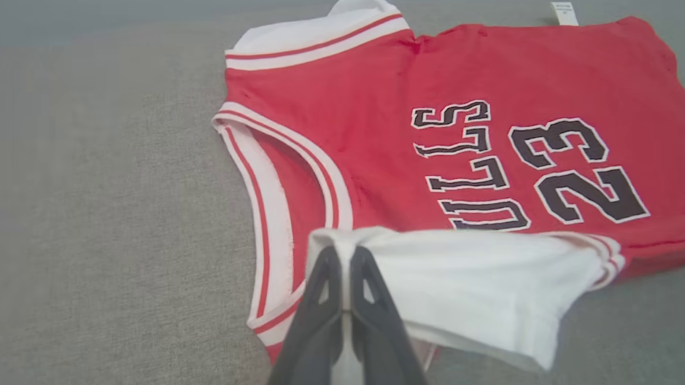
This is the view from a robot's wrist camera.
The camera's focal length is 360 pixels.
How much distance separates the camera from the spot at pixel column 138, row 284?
20.3 cm or so.

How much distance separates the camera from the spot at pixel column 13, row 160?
25.3 cm or so.

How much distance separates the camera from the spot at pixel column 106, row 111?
28.1 cm or so.

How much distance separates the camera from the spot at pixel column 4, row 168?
25.0 cm or so.

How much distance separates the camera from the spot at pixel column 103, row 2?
57.5 cm or so.

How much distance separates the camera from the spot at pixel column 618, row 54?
33.5 cm or so.

